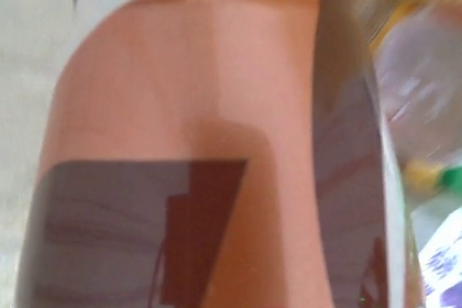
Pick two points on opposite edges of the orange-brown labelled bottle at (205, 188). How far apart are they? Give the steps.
Real span: about 5.5 cm
Opposite edges: (35, 188), (400, 188)
Span in the image = 400 - 35 = 365 px
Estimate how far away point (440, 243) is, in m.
0.201
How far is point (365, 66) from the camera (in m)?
0.067
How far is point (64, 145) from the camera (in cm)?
6.2
